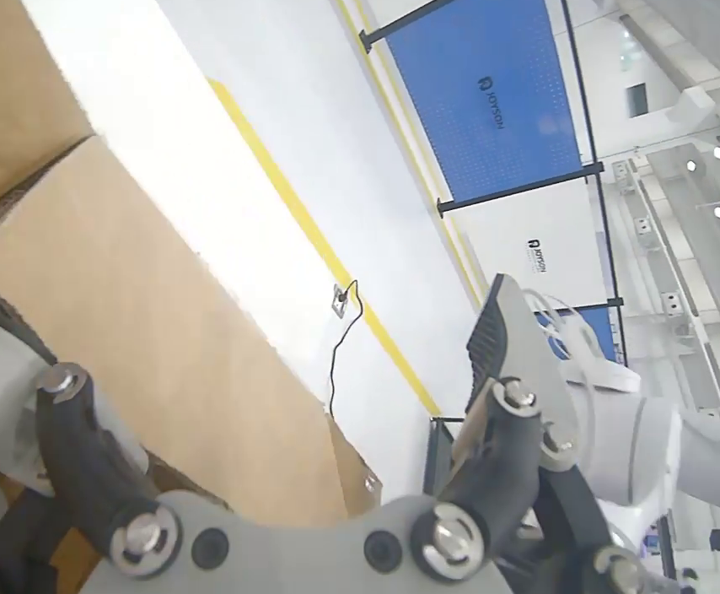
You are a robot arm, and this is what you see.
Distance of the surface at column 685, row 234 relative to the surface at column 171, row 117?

655 cm.

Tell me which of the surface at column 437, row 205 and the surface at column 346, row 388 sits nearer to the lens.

The surface at column 346, row 388.

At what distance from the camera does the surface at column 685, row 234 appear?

536 cm.

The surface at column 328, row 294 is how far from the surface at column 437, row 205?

297 cm.

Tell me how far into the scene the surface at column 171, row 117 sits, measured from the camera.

39 cm.

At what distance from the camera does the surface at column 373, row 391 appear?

201 cm.

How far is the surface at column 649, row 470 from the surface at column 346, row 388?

160 cm.

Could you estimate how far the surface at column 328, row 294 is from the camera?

65 cm.

